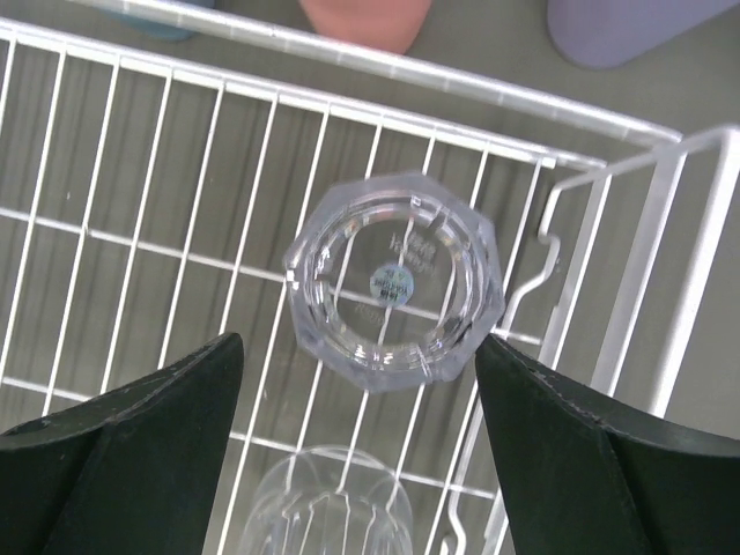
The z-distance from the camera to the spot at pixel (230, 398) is 13.4 cm.
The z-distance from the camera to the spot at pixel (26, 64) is 26.1 cm.
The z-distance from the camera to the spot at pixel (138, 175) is 26.3 cm.
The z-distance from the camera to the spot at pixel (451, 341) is 13.8 cm.
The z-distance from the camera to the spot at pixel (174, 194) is 26.4 cm.
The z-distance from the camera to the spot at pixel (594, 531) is 7.4 cm.
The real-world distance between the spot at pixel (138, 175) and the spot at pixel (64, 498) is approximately 24.2 cm.
